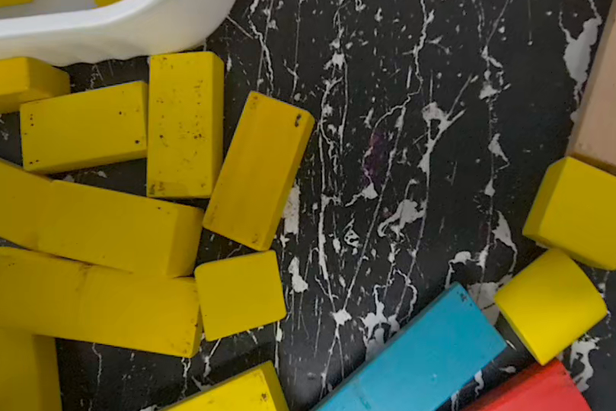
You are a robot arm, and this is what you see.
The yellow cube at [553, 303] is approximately 3.2 cm in width.
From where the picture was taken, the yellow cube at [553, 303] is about 18.8 cm away.
